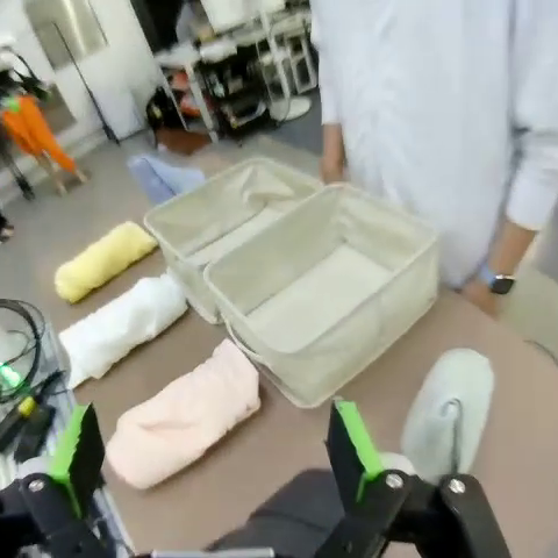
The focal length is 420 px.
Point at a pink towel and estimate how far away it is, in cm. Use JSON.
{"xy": [165, 433], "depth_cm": 52.3}
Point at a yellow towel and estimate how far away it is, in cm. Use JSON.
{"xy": [127, 243], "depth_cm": 89.1}
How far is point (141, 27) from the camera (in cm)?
379.6
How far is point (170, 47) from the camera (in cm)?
399.4
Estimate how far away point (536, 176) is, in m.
0.450
